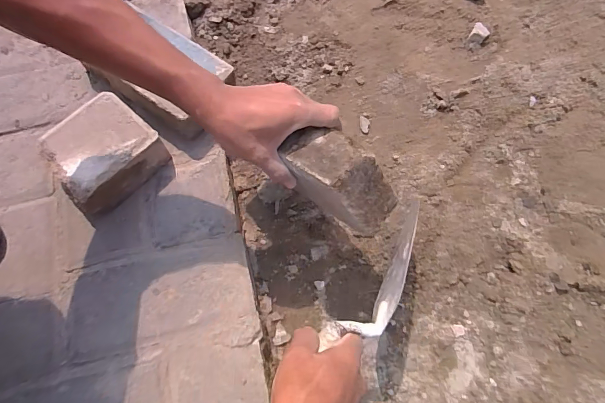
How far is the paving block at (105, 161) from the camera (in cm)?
49.5
